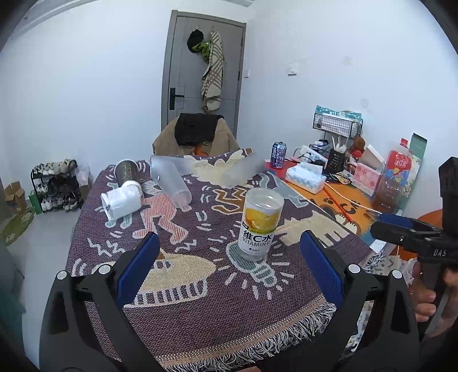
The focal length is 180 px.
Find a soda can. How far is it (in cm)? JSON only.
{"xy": [279, 149], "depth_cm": 74.6}
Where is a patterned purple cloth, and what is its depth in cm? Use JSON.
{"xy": [205, 308], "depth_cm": 21.9}
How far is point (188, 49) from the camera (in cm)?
144.0
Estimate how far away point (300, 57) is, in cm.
103.2
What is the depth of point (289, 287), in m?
0.26
